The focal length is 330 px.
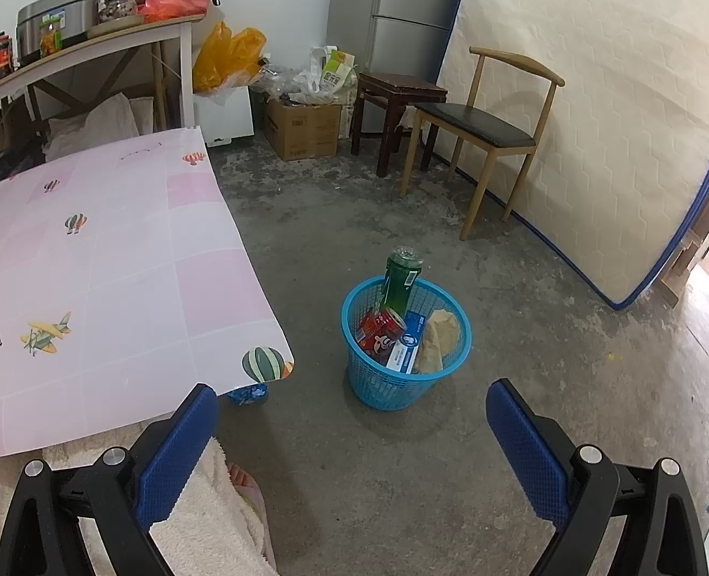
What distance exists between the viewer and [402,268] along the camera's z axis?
24.17 inches

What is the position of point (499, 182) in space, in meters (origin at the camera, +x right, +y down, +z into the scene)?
(0.685, -0.501, 1.422)

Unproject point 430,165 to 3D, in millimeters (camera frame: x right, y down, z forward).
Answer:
(400, -643, 1644)

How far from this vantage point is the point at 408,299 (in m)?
0.711

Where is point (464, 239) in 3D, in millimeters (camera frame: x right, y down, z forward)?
(418, -186, 1208)

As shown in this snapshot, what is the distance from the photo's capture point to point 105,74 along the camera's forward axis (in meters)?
1.061

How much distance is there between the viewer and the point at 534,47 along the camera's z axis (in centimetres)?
101.6

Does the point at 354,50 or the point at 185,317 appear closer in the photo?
the point at 185,317

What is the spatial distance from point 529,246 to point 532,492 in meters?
1.391

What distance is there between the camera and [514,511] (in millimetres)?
543

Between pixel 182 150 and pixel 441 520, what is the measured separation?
837 millimetres

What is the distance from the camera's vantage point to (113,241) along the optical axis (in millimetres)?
297

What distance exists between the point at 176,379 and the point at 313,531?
1.622 ft

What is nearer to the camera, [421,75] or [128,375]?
[128,375]

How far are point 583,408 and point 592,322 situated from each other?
1.295 ft

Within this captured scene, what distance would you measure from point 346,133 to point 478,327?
1315 millimetres

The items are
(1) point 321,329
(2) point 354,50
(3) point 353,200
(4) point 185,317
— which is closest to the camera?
(4) point 185,317

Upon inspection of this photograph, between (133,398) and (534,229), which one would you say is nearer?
(133,398)

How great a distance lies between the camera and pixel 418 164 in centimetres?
163.6

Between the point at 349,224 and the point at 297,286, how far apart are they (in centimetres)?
35.5

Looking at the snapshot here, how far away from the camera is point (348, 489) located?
1.867 feet

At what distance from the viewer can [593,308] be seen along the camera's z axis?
103.4 cm

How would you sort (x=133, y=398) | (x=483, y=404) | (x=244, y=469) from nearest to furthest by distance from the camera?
(x=133, y=398), (x=244, y=469), (x=483, y=404)
